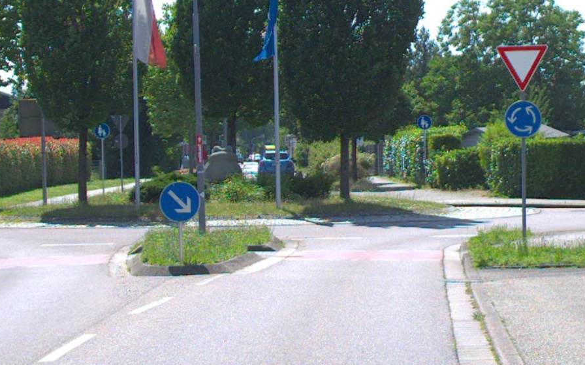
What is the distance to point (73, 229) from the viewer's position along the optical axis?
172 ft

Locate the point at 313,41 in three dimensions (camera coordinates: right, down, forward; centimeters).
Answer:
(56, -363, 5793)

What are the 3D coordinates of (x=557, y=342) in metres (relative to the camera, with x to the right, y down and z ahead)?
(2.30, 1.38, 19.41)

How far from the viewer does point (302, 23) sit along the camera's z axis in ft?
190

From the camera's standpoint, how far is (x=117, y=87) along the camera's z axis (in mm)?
58485

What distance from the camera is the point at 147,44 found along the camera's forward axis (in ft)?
196

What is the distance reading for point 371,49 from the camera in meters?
59.1

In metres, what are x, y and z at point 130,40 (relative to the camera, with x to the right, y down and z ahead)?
(-4.20, -3.69, 58.30)

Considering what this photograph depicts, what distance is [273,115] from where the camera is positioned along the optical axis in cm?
6464

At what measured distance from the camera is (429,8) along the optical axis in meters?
57.4

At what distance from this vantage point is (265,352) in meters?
18.6

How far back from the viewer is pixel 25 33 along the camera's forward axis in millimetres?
72404
